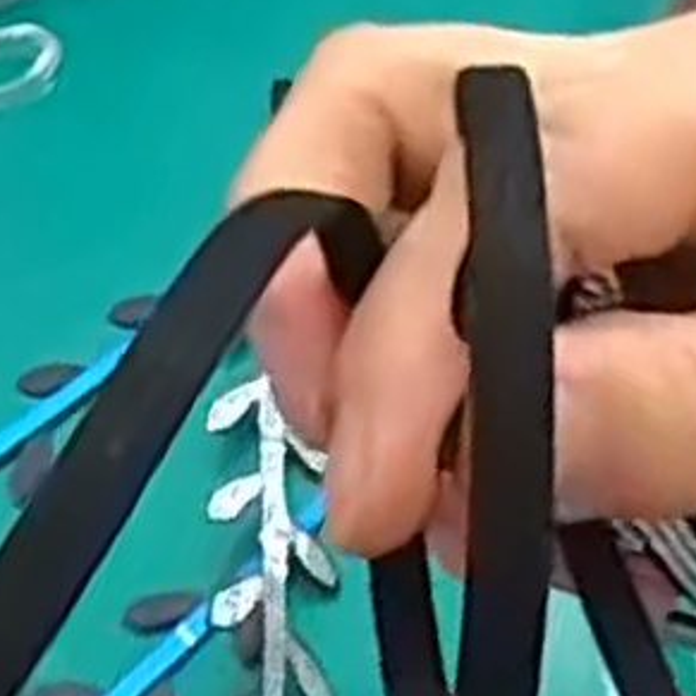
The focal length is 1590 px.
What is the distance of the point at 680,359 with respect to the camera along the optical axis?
0.551 feet

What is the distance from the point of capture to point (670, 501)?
0.555 feet

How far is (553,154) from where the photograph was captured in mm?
165

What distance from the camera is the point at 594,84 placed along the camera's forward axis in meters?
0.17

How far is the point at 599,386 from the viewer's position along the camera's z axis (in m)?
0.17

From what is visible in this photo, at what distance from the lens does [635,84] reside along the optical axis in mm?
169

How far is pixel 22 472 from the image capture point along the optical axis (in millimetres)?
414

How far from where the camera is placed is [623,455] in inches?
6.55

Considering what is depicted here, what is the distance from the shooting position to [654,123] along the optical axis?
0.17m
